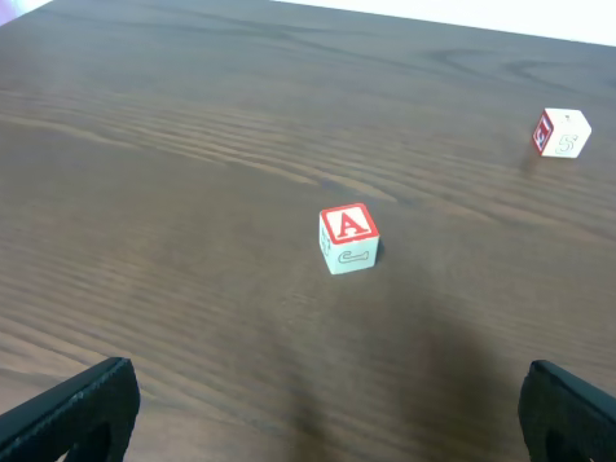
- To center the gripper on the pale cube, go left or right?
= right
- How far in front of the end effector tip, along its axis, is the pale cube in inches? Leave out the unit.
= 10.5
